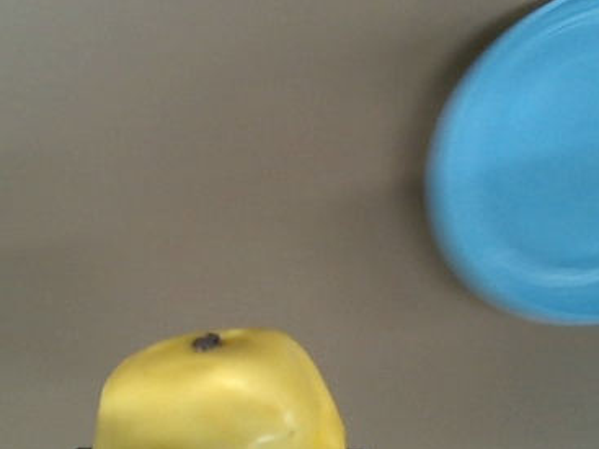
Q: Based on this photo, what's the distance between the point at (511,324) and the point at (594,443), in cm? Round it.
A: About 13 cm, straight-line.
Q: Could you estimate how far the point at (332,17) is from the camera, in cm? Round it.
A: Roughly 35 cm from the viewpoint.
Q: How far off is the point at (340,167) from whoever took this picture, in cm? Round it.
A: Maybe 38 cm.
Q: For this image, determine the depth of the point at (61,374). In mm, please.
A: That's 436 mm.
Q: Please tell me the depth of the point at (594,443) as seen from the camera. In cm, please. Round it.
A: 46 cm or so.
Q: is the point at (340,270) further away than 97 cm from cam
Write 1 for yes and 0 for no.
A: 0
